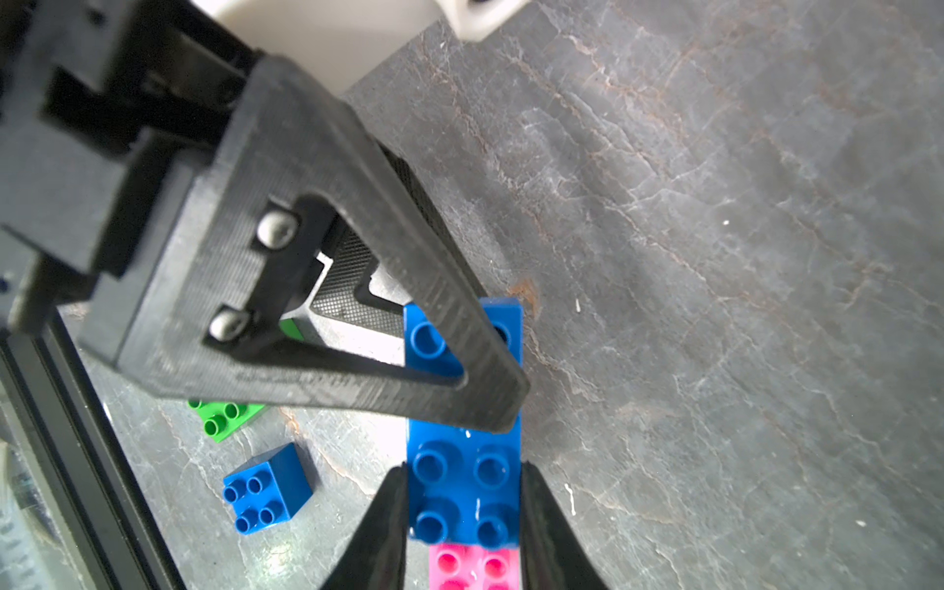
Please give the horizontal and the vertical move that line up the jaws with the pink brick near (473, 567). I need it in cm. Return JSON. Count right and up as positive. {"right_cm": 0.2, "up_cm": -1.8}
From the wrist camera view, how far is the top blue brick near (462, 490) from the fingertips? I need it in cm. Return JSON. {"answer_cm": 0.6}
